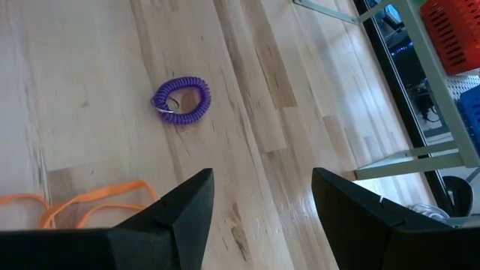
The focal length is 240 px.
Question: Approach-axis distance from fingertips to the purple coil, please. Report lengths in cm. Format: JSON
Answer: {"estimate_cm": 10.5}

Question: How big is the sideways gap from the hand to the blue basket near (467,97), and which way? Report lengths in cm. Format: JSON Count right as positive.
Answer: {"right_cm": 21.6}

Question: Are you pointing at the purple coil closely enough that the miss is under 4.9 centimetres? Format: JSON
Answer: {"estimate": false}

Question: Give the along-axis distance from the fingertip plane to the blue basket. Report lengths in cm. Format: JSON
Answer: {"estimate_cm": 14.6}

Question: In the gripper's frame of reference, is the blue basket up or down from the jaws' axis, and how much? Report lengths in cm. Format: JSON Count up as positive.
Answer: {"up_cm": 0.5}

